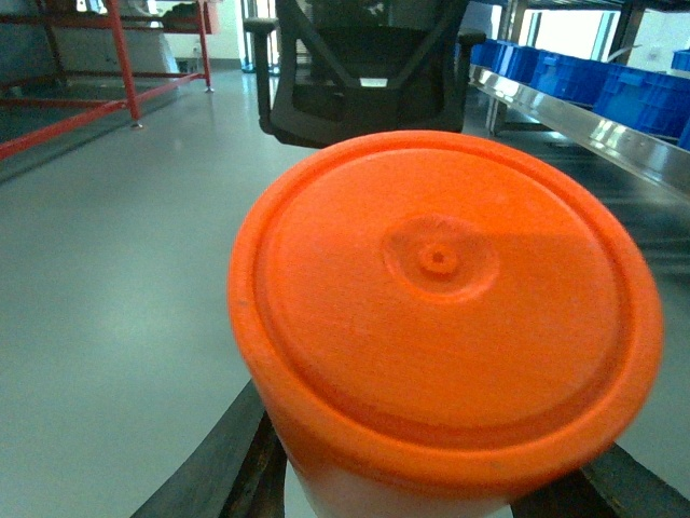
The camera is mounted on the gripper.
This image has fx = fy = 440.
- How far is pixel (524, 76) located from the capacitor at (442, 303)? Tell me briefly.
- Approximately 222.9cm.
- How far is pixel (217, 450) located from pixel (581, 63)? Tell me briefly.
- Approximately 185.5cm.
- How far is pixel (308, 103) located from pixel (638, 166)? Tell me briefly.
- Approximately 89.1cm.
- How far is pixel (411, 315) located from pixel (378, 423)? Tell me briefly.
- Approximately 1.6cm.
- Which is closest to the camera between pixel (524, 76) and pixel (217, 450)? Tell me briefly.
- Pixel (217, 450).
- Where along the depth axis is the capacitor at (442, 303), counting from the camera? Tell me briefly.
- Close to 6.1cm.
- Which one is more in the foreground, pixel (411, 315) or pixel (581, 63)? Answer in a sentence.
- Pixel (411, 315) is in front.
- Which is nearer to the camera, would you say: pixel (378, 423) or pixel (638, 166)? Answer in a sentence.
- It looks like pixel (378, 423) is nearer.
